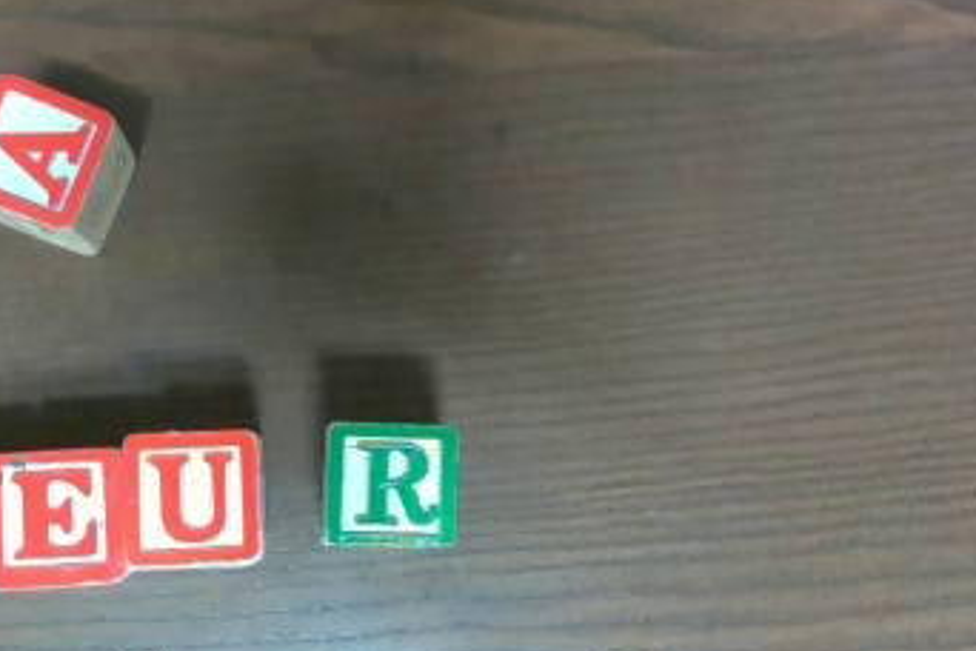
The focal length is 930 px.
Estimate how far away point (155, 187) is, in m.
0.243
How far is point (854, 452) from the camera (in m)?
0.251
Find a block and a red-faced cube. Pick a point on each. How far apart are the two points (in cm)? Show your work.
Block: at (44, 172), depth ≈ 21.1 cm
Red-faced cube: at (189, 469), depth ≈ 20.9 cm
Offset in the image plane ≈ 7.5 cm
Depth offset = 21.1 − 20.9 = 0.2 cm
Straight-line distance = √(offset in the image plane² + depth offset²) = √(7.5² + 0.2²) = 7.5 cm
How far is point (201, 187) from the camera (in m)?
0.244
